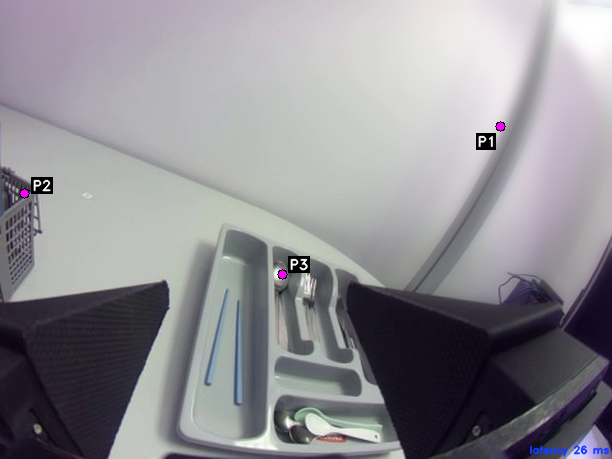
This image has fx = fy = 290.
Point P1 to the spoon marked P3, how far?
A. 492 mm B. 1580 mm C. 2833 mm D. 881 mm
D
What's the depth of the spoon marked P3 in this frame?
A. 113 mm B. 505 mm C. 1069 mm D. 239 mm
B
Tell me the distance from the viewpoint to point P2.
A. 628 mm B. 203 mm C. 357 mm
B
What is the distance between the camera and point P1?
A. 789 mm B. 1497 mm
A
